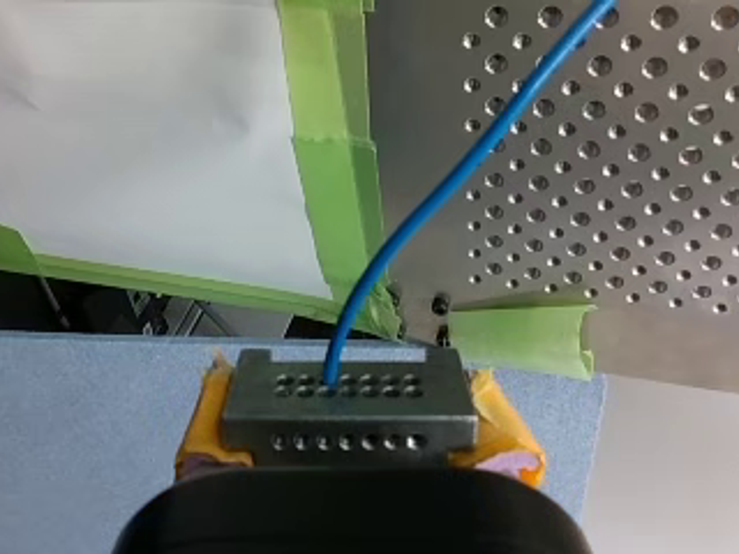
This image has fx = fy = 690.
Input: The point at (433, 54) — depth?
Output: That's 11.7 inches.
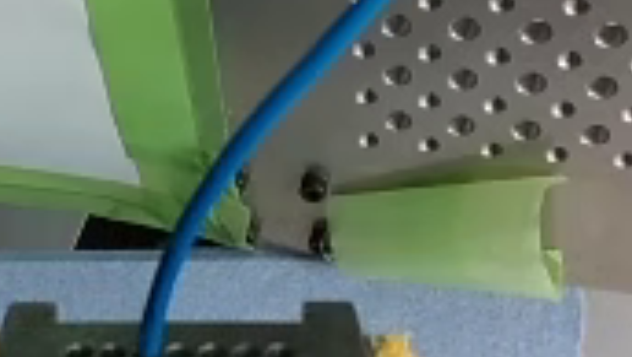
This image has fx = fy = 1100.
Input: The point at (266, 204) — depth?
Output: That's 16.7 inches.
